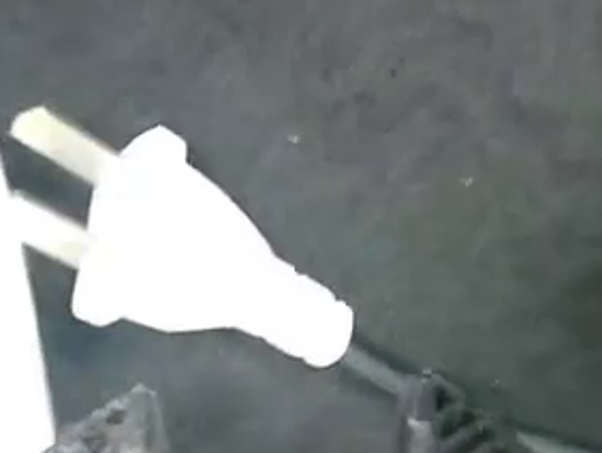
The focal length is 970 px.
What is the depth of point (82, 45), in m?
0.122
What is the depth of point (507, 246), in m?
0.142
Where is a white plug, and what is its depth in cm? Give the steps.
Location: (171, 261)
Edge pixels: (163, 329), (193, 167)
Size in pixels = sqrt((193 - 163)**2 + (329 - 167)**2) = 165 px
Actual size ~ 2.2 cm
Depth = focal length * actual size / size in pixels = 970 * 2.2 / 165 = 12.9 cm
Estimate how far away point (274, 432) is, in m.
0.142
